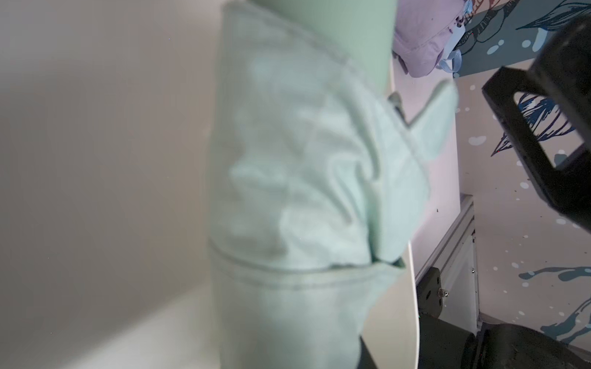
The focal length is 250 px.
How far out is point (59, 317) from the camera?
0.095m

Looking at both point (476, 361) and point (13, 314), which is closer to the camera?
point (13, 314)

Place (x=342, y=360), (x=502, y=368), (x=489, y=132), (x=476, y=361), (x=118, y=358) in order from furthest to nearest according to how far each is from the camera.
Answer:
1. (x=489, y=132)
2. (x=476, y=361)
3. (x=502, y=368)
4. (x=118, y=358)
5. (x=342, y=360)

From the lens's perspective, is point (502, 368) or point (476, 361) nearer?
point (502, 368)

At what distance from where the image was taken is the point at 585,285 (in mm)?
417

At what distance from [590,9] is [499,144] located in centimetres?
19.7

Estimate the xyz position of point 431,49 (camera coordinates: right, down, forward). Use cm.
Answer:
(12.3, -11.4, 21.9)

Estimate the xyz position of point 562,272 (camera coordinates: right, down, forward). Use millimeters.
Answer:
(477, 146, 433)

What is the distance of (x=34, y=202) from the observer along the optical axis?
0.088 meters

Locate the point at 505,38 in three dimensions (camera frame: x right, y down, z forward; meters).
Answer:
(0.343, -0.224, 0.392)

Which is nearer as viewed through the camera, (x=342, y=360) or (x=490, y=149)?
(x=342, y=360)

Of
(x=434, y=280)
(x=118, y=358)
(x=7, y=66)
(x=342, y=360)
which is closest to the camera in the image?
(x=342, y=360)

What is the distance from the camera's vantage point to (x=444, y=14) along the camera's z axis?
20.2 cm

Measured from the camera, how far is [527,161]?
129 millimetres

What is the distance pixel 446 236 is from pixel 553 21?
336 millimetres

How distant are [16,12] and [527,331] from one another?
38.8cm

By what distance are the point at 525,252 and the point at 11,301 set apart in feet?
2.161

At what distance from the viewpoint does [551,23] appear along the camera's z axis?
0.354 metres

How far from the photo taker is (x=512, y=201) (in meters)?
0.452

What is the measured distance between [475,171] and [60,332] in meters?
0.590

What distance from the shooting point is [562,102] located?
75 mm

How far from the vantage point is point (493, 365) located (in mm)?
222

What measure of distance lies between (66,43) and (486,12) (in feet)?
1.807
